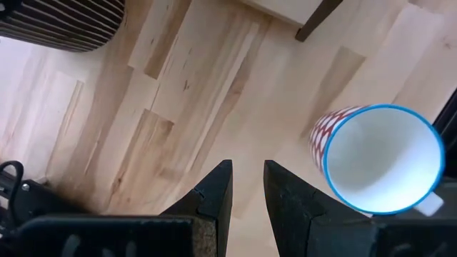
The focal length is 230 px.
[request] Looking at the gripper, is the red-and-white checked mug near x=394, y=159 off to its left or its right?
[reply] Right
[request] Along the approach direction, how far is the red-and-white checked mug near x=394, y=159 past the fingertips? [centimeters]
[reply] Approx. 9.1 centimeters
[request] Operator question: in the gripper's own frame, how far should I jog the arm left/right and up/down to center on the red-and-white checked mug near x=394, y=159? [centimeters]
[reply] Right: 13.9 centimeters / down: 4.1 centimeters
